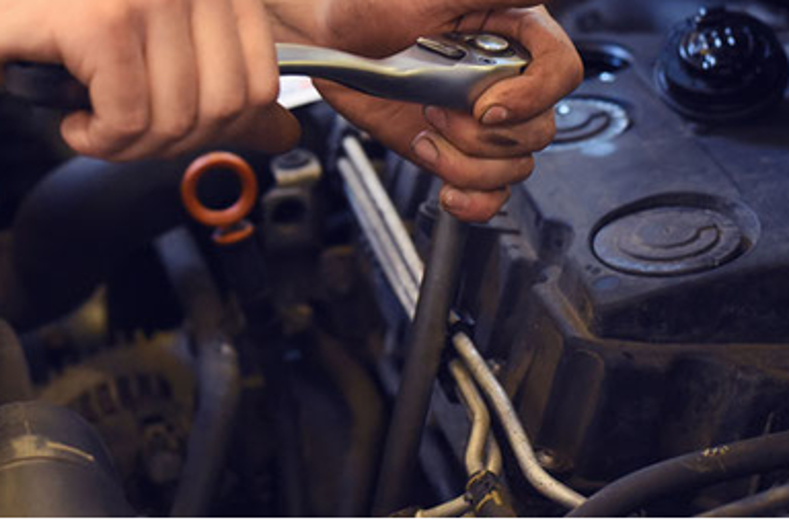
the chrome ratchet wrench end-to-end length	9.8in
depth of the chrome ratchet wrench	31.4in
